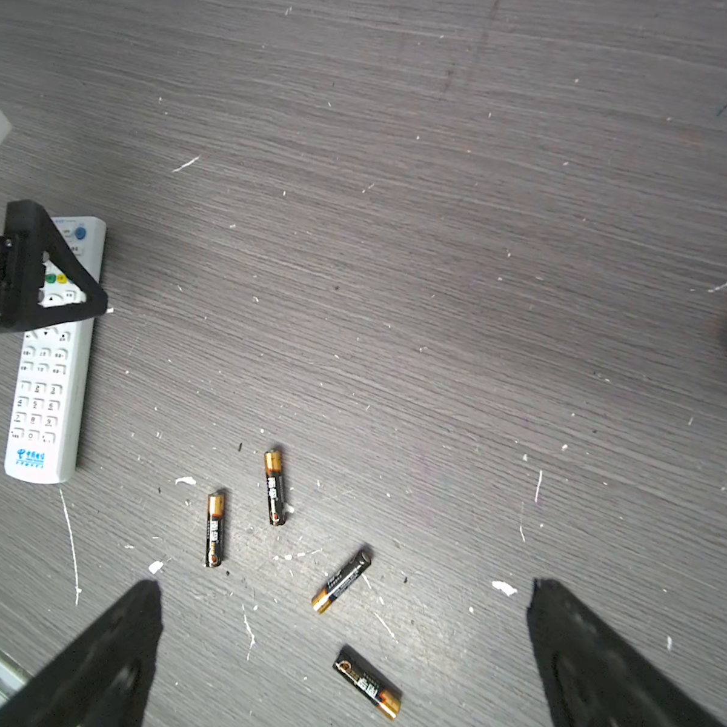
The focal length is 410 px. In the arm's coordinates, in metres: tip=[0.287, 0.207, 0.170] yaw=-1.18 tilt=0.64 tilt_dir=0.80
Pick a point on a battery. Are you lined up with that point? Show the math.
Battery: pixel (340, 581)
Going straight down, the gripper lands at: (421, 486)
Offset right in the image ≈ -0.048 m
Offset up in the image ≈ -0.055 m
Image right, in the arm's axes = (cos(yaw), sin(yaw)) = (cos(-1.18), sin(-1.18)) = (0.381, -0.925)
Image up, in the arm's axes = (-sin(yaw), cos(yaw)) = (0.925, 0.381)
Move = offset right × image right + offset up × image up = -0.048 × (0.381, -0.925) + (-0.055) × (0.925, 0.381) = (-0.069, 0.023) m
New position = tip + move = (0.287, 0.207) + (-0.069, 0.023) = (0.218, 0.230) m
Distance to move = √((-0.069)² + 0.023²) = 0.073 m
Lined up (within 0.02 m)? 0.073 ≥ 0.02, so no
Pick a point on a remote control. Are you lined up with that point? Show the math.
Remote control: pixel (54, 354)
Going straight down, the gripper lands at: (421, 486)
Offset right in the image ≈ -0.267 m
Offset up in the image ≈ 0.084 m
Image right, in the arm's axes = (cos(yaw), sin(yaw)) = (cos(-1.18), sin(-1.18)) = (0.381, -0.925)
Image up, in the arm's axes = (-sin(yaw), cos(yaw)) = (0.925, 0.381)
Move = offset right × image right + offset up × image up = -0.267 × (0.381, -0.925) + 0.084 × (0.925, 0.381) = (-0.024, 0.279) m
New position = tip + move = (0.287, 0.207) + (-0.024, 0.279) = (0.263, 0.486) m
Distance to move = √((-0.024)² + 0.279²) = 0.280 m
Lined up (within 0.02 m)? 0.280 ≥ 0.02, so no
